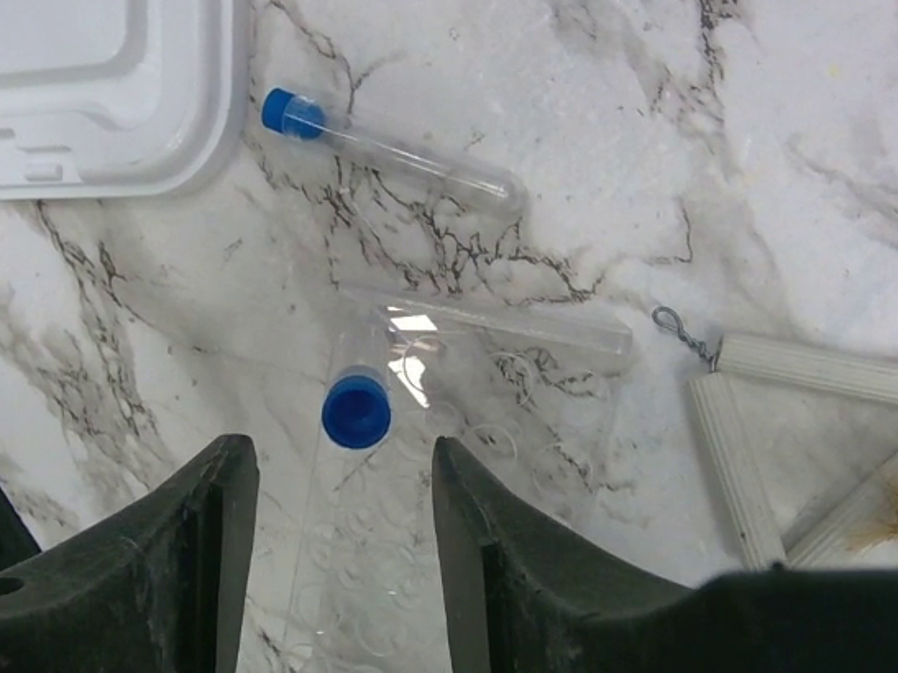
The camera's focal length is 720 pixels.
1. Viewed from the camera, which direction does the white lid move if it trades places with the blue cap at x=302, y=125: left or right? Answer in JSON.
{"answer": "right"}
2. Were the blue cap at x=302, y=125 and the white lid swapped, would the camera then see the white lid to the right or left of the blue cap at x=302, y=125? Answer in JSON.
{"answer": "right"}
